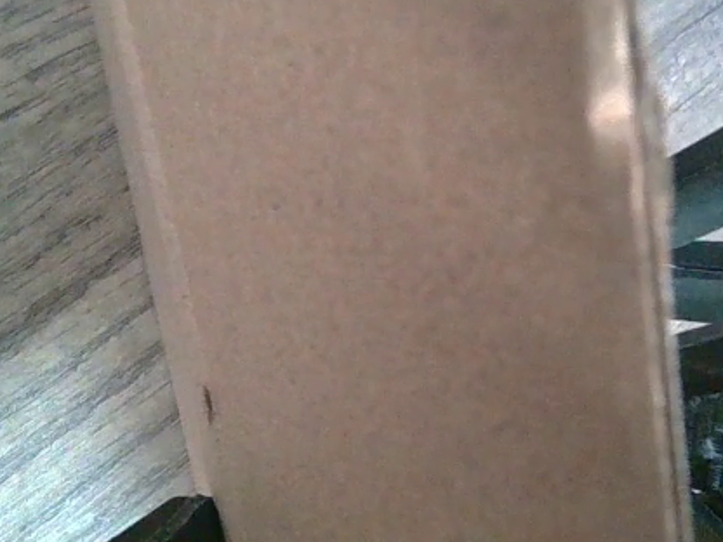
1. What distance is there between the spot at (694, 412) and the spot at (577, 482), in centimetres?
1.5 centimeters.
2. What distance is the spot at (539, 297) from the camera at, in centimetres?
6.6 centimeters.
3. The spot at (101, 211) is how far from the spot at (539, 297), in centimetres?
11.0 centimeters.
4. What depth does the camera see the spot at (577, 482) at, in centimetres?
6.7 centimeters.
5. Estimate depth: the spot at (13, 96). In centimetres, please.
14.1 centimeters.
